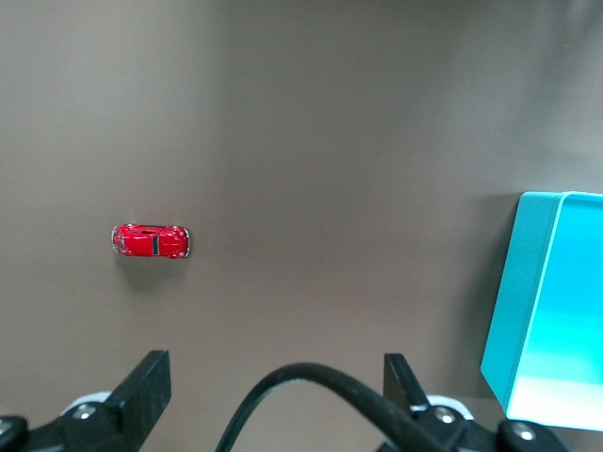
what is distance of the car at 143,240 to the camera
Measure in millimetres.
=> 472 mm
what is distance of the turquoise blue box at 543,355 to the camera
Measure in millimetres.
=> 537 mm
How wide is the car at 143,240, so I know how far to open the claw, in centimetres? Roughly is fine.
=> 4 cm
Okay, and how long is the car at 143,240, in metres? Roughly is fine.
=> 0.10 m
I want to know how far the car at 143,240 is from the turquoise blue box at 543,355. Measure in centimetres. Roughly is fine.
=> 59 cm
